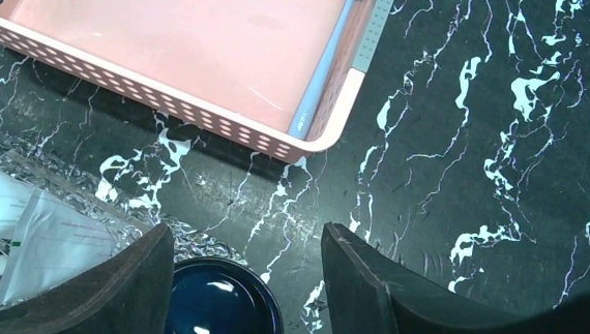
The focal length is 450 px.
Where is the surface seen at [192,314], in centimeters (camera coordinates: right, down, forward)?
(-7.5, 10.7, 31.6)

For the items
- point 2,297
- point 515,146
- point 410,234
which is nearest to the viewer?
point 2,297

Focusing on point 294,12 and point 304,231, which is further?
point 294,12

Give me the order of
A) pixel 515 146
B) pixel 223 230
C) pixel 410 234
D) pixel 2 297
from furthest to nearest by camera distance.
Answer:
pixel 515 146 > pixel 410 234 > pixel 223 230 > pixel 2 297

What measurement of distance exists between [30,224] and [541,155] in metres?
0.393

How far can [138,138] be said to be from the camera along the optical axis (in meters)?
0.353

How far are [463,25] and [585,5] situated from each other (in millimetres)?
123

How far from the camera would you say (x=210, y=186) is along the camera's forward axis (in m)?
0.354

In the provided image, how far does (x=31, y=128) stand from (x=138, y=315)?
1.004 feet

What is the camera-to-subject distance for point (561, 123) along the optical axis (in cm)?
41.2

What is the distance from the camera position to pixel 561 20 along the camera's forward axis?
43.5cm

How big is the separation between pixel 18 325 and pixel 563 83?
0.465 m

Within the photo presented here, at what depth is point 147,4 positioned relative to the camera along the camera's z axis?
37.4 cm

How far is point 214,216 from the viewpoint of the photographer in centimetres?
34.9

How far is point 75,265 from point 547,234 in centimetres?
36.2

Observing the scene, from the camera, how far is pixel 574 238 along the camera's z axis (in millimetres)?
391

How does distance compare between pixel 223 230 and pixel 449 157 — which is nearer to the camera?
pixel 223 230

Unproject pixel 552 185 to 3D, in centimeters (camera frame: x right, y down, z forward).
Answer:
(21.6, 1.6, 39.8)

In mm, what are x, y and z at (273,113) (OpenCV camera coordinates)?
(-18, -44, 371)

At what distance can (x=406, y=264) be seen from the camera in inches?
14.37

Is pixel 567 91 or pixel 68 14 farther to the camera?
pixel 567 91

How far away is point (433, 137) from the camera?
39.1 cm

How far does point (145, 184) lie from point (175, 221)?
0.125ft
